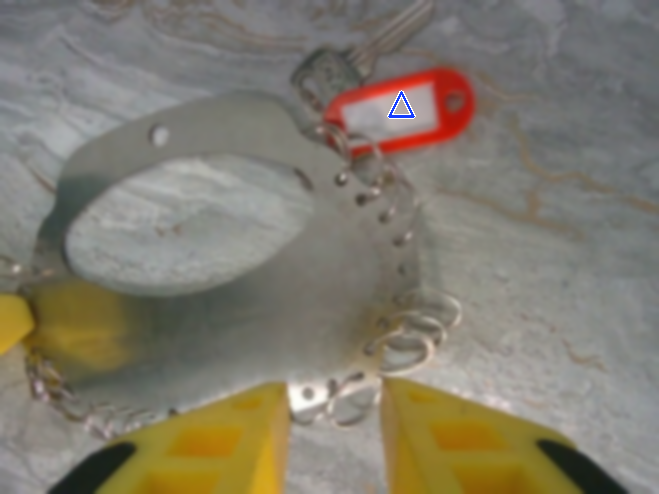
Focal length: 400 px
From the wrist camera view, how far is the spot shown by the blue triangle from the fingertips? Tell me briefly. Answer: Roughly 9.4 cm.
